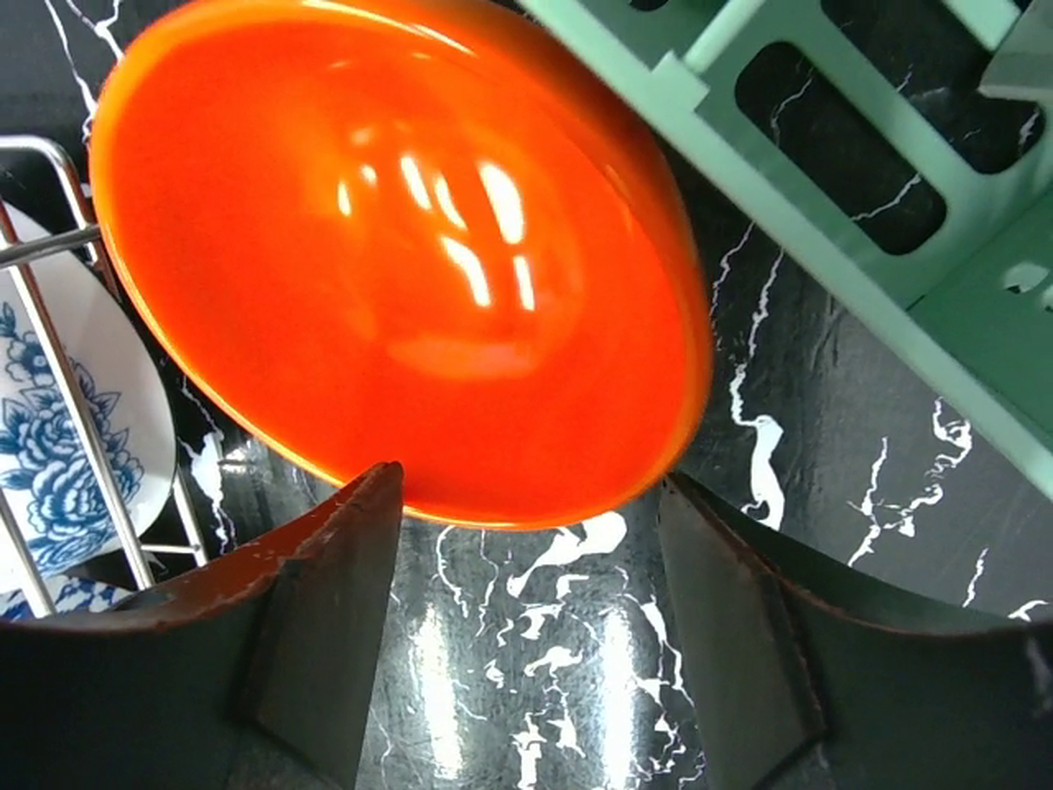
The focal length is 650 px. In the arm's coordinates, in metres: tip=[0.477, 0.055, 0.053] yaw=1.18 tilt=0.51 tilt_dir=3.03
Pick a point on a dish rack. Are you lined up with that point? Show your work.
Dish rack: at (17, 254)
Where the gripper would land: (527, 479)
Offset right in the picture ≈ -0.100 m
Offset up in the picture ≈ 0.054 m
Picture right, in the arm's axes = (cos(yaw), sin(yaw)) = (cos(1.18), sin(1.18)) = (0.381, 0.925)
Picture up, in the arm's axes = (-sin(yaw), cos(yaw)) = (-0.925, 0.381)
Move = offset right × picture right + offset up × picture up = -0.100 × (0.381, 0.925) + 0.054 × (-0.925, 0.381) = (-0.088, -0.072) m
New position = tip + move = (0.477, 0.055) + (-0.088, -0.072) = (0.389, -0.017) m
Distance to move = √((-0.088)² + (-0.072)²) = 0.114 m
Lined up (within 0.02 m)? 0.114 ≥ 0.02, so no
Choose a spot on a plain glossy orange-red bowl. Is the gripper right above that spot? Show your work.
Plain glossy orange-red bowl: at (389, 223)
Where the gripper would land: (527, 479)
Offset right in the picture ≈ -0.036 m
Offset up in the picture ≈ 0.056 m
Picture right, in the arm's axes = (cos(yaw), sin(yaw)) = (cos(1.18), sin(1.18)) = (0.381, 0.925)
Picture up, in the arm's axes = (-sin(yaw), cos(yaw)) = (-0.925, 0.381)
Move = offset right × picture right + offset up × picture up = -0.036 × (0.381, 0.925) + 0.056 × (-0.925, 0.381) = (-0.066, -0.012) m
New position = tip + move = (0.477, 0.055) + (-0.066, -0.012) = (0.411, 0.043) m
Distance to move = √((-0.066)² + (-0.012)²) = 0.067 m
Lined up (within 0.02 m)? 0.067 ≥ 0.02, so no
